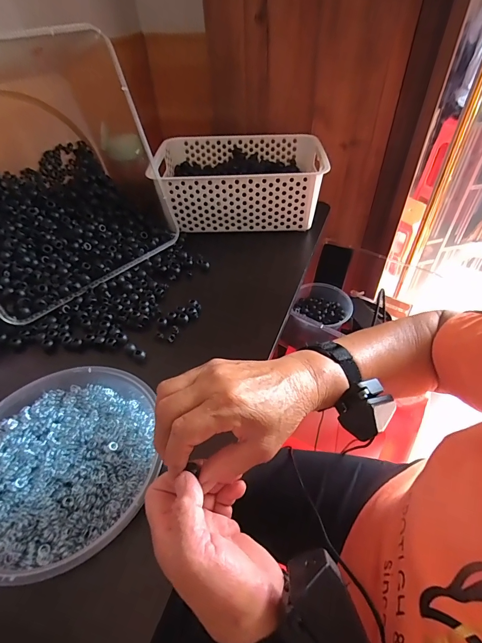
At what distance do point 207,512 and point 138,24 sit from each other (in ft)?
3.335

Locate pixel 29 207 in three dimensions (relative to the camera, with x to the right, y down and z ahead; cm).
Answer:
(-32.1, -17.4, 51.1)

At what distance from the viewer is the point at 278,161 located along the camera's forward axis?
2.306 feet

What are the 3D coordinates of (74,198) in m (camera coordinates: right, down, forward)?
(-0.273, -0.202, 0.552)

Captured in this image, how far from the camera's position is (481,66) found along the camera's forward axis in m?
0.553

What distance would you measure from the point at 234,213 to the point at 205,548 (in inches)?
20.24

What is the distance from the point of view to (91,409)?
0.358 meters

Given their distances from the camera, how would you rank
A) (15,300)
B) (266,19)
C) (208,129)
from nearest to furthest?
(15,300), (266,19), (208,129)

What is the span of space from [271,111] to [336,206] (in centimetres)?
27.8

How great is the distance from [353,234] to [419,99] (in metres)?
0.410

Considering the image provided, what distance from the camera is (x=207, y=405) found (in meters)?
0.238

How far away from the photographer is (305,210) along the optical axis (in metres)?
0.595

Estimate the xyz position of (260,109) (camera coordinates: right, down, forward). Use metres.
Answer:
(0.043, -0.459, 0.729)

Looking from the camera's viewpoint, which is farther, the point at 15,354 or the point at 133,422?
the point at 15,354

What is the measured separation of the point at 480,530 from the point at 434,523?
0.097 ft

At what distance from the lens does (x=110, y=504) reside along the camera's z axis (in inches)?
11.63

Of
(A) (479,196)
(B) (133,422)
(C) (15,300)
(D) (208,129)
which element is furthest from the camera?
(D) (208,129)

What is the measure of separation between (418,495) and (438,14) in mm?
934

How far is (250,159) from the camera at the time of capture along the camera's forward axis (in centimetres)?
70.4

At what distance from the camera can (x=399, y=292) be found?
940mm

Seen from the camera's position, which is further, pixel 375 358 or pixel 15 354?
pixel 15 354

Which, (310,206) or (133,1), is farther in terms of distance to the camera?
(133,1)

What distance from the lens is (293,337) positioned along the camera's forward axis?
2.606 ft
